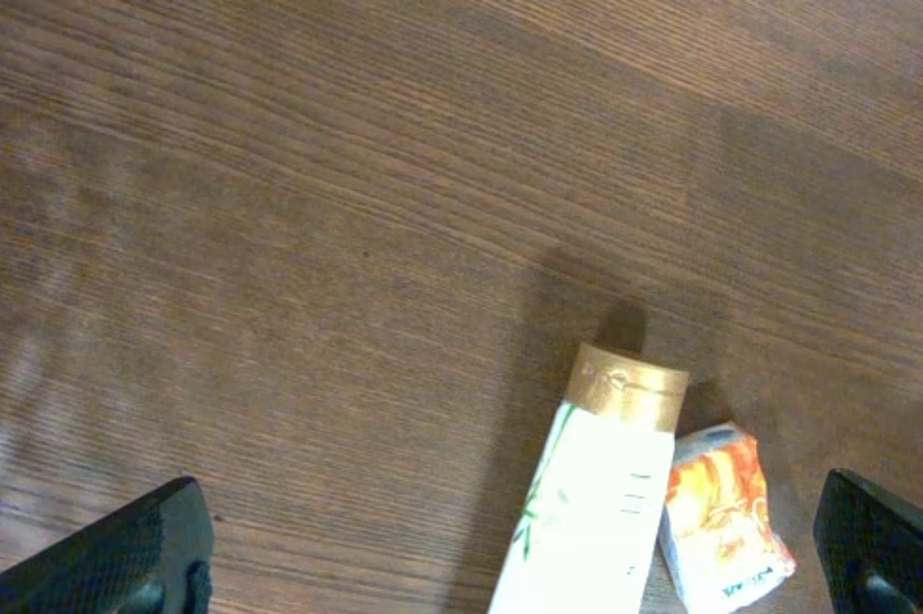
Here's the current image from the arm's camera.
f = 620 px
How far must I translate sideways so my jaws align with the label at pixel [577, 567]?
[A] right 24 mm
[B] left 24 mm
A
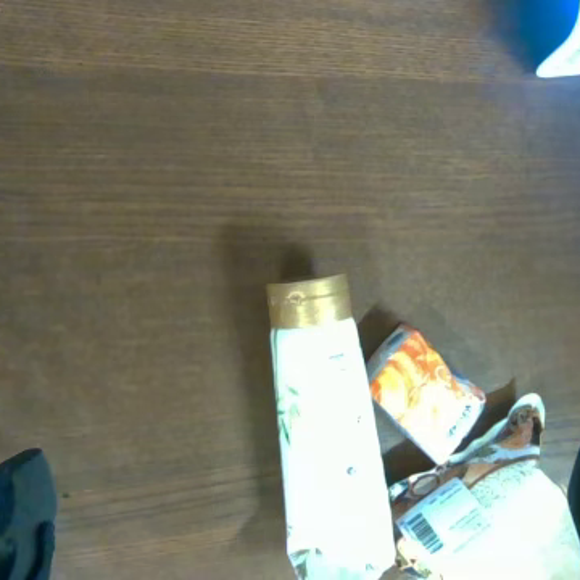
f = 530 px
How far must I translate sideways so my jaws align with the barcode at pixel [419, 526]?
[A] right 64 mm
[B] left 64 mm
A
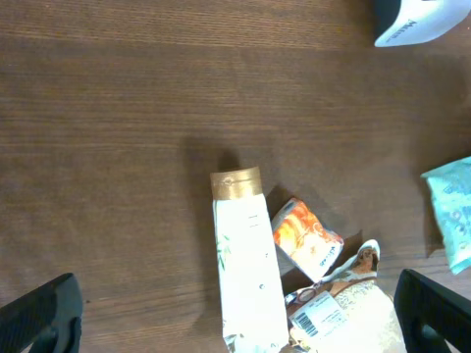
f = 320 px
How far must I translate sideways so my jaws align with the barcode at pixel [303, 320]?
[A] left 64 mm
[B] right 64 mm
B
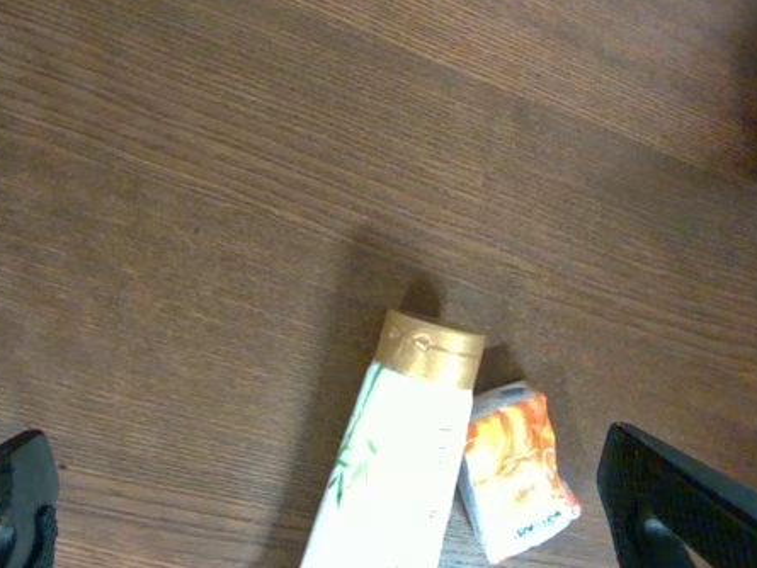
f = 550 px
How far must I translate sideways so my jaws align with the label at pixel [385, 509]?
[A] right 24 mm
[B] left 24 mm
A
